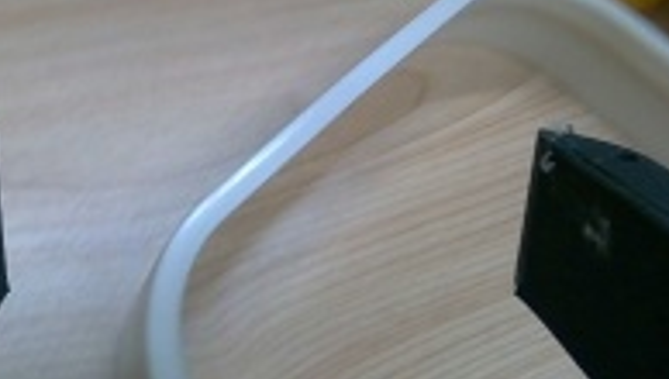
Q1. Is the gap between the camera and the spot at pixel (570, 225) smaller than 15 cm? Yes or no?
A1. yes

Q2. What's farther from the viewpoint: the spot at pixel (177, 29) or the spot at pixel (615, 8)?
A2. the spot at pixel (615, 8)

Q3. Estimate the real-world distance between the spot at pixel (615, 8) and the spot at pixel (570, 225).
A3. roughly 16.7 cm

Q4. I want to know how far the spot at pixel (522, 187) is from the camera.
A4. roughly 22.1 cm

